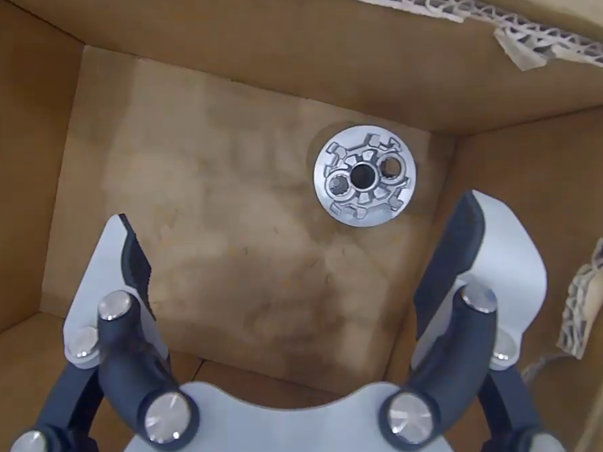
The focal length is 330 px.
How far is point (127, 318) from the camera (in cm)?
8.1
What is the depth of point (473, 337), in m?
0.069
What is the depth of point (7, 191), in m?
0.219
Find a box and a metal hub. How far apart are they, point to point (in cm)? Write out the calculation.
Box: at (160, 69), depth ≈ 23.6 cm
Metal hub: at (363, 170), depth ≈ 18.9 cm
Gap across the image ≈ 16.0 cm
Depth gap = 23.6 − 18.9 = 4.7 cm
Straight-line distance = √(gap across the image² + depth gap²) = √(16.0² + 4.7²) = 16.7 cm
